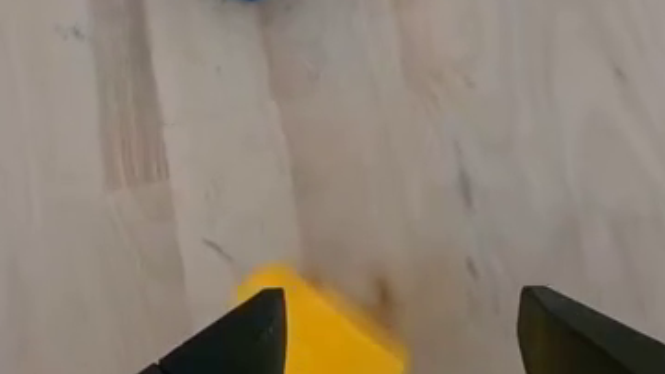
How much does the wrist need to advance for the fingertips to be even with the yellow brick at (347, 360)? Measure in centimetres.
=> 5.3 centimetres.
